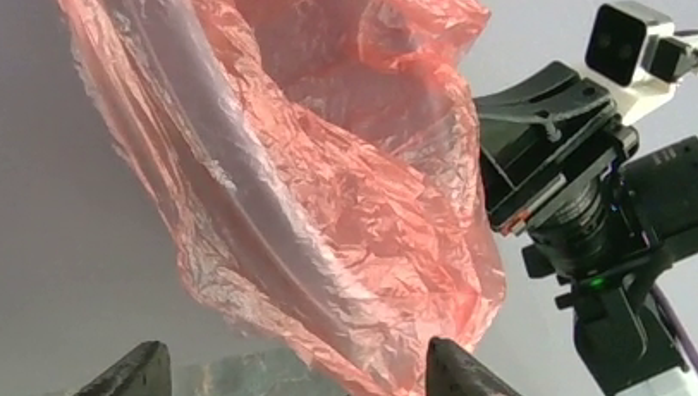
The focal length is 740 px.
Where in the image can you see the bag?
[303,100]

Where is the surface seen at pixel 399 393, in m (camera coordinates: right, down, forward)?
(0.015, 0.058, 0.219)

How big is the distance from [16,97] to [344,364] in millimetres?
109

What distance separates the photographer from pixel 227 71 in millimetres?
158

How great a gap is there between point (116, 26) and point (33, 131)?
0.167ft

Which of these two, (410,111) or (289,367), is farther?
(289,367)

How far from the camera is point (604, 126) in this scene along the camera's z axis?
0.45 m

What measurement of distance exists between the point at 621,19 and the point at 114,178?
0.37 m

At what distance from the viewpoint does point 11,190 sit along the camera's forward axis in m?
0.19

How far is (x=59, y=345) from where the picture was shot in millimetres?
233

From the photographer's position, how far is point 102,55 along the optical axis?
0.15 meters

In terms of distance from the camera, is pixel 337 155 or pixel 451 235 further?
pixel 451 235

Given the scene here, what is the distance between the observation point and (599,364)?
19.73 inches

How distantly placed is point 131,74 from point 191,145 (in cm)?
1.9

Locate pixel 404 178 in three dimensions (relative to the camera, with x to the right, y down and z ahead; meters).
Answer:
(0.017, -0.006, 0.242)

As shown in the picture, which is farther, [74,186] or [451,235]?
[451,235]

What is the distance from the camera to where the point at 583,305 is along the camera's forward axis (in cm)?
49.7

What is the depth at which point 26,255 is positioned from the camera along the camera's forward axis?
202 millimetres
